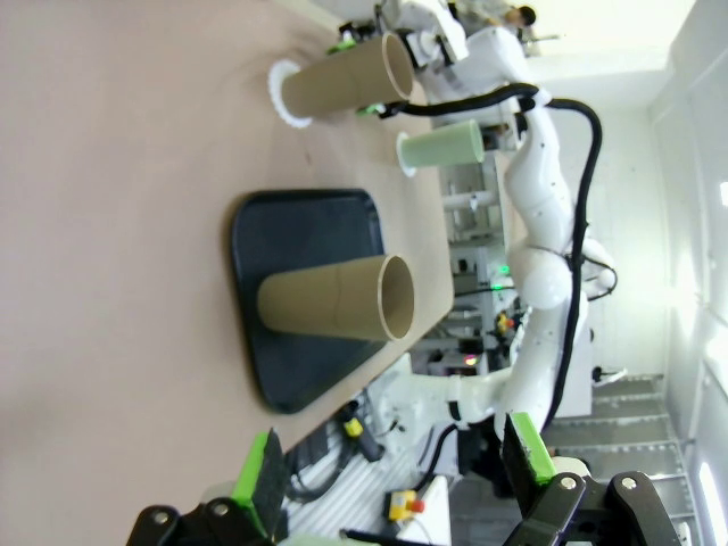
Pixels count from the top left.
The camera is separated from pixel (697, 284) by 3.33 m.
Pixel (447, 300) is at a depth of 1.03 m.
Relative to pixel (382, 428), pixel (685, 99) is further back by 2.01 m.
From where the picture was taken, pixel (137, 280) is about 0.32 m away.
The vector from pixel (447, 300) to pixel (685, 99) has a length of 3.96 m.
The Euclidean distance from pixel (697, 284) to pixel (698, 206) measures 0.82 m.
The camera depth at pixel (698, 206) is 3.12 m.
